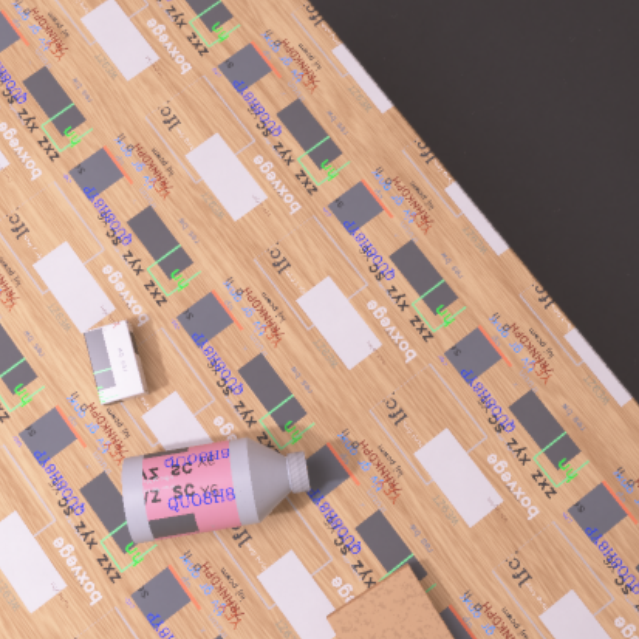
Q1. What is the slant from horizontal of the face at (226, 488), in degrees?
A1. 5

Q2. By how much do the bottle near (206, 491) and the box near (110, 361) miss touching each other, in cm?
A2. 4.6

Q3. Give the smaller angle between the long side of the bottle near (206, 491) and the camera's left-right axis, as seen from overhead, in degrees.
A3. 9

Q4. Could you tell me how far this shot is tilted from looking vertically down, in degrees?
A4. 8

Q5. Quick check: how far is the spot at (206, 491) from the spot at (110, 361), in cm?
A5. 13.4

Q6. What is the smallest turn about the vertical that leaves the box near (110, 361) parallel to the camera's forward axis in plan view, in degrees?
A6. 16

